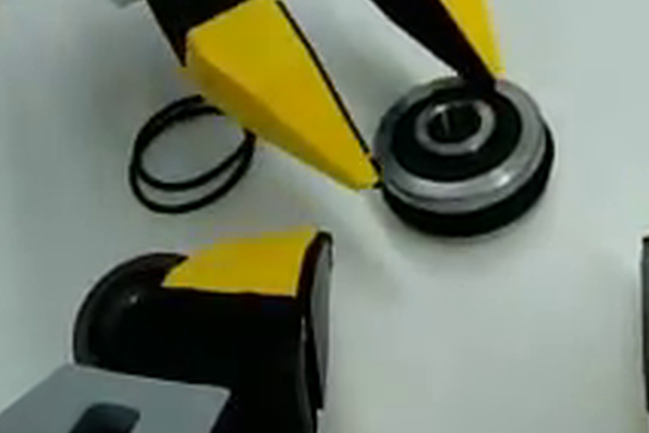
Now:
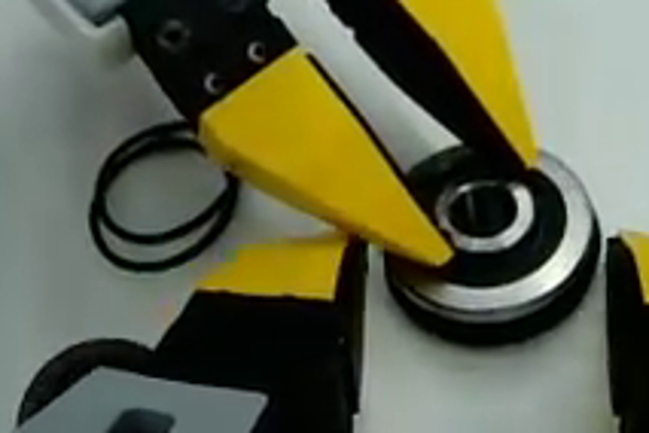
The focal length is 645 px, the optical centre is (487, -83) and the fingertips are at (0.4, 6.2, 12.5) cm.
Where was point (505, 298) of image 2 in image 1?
[470, 189]
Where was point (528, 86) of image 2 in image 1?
[497, 18]
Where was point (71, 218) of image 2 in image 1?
[112, 175]
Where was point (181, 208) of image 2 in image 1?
[206, 160]
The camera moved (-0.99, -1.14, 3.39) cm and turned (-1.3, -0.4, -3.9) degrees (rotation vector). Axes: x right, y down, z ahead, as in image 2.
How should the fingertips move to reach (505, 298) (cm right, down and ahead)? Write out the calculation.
Match in image 1: (470, 189)
Lens distortion: too large to triangulate
Depth by eye ≈ 9.9 cm
Right of the camera ≈ 0.3 cm
Down from the camera ≈ 6.7 cm
From the fingertips = (right, down, depth) − fingertips = (0.3, 6.7, 9.9) − (0.4, 6.2, 12.5) = (-0.1, 0.5, -2.6) cm
Between the fingers? maybe
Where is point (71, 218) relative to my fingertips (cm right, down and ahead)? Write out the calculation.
Match in image 1: (112, 175)
Lens distortion: too large to triangulate
Depth by eye ≈ 13.2 cm
Right of the camera ≈ -11.0 cm
Down from the camera ≈ 8.0 cm
From the fingertips = (right, down, depth) − fingertips = (-11.0, 8.0, 13.2) − (0.4, 6.2, 12.5) = (-11.4, 1.8, 0.7) cm
Between the fingers? no
